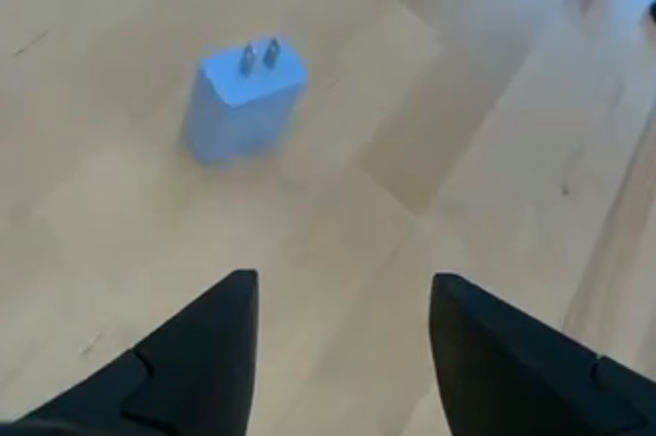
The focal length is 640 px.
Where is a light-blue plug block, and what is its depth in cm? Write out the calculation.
Position in the image: (251, 79)
Opposite edges: (185, 116), (306, 84)
Size in the image = sqrt((306 - 185)^2 + (116 - 84)^2) = 125 px
Physical size: about 5.9 cm
Distance from the camera = focal length * physical size / size in the image = 640 * 5.9 / 125 = 30.2 cm
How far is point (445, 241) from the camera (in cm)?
34.0
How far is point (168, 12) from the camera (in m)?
0.355
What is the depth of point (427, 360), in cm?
30.5
